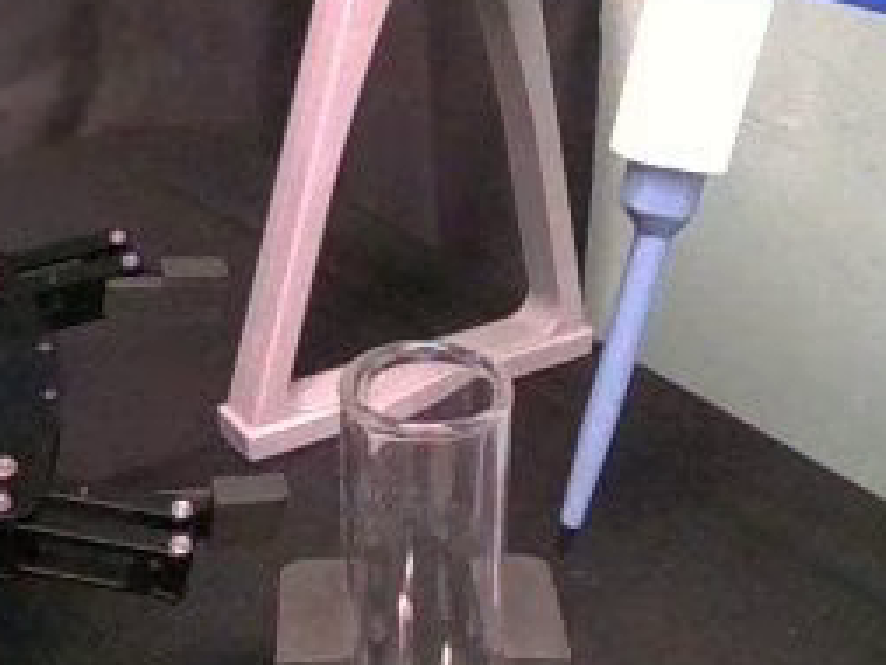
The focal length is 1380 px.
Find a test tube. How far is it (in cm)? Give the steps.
Location: (425, 400)
Edges: (355, 612), (495, 612)
Apparent size = 495 - 355 = 140 px
True size ≈ 1.5 cm
Depth = focal length · true size / apparent size = 1380 · 1.5 / 140 = 14.8 cm
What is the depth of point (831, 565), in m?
0.457
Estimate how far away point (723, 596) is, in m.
0.443
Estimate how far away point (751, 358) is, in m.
0.913
